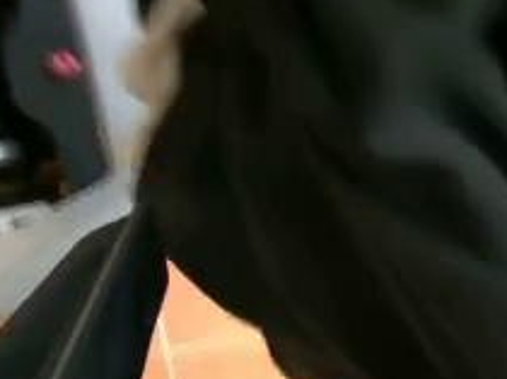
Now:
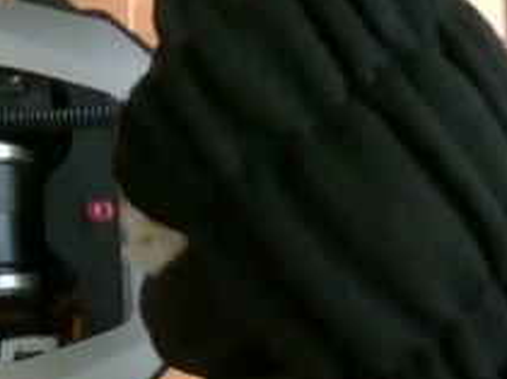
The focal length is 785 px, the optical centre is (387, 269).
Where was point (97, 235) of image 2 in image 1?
[67, 91]
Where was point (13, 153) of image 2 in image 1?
out of view
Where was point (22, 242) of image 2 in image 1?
out of view
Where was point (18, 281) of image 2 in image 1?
out of view
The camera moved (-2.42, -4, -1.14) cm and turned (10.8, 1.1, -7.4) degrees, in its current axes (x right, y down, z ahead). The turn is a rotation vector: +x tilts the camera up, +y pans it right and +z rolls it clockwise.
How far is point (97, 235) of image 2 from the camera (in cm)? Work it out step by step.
In image 1: (67, 91)
Lens distortion: small
Without the rotation = (67, 91) rotated by (-10.8, -1.1, 7.4) degrees = (75, 201)
Disparity in y = 201 - 235 = -34 px
Pixels from centre = 201 - 269 = -68 px
Depth = (focal length * move down - pixels from centre * move ahead) / disparity = (785 * (-4) - (-68) * (-1.14)) / (-34) = (-3140 - 77.52) / (-34) = -3217.52 / (-34) = 94.6 cm
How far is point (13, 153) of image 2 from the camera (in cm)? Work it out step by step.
In image 1: out of view, so can't triangulate
Depth: about 94.6 cm
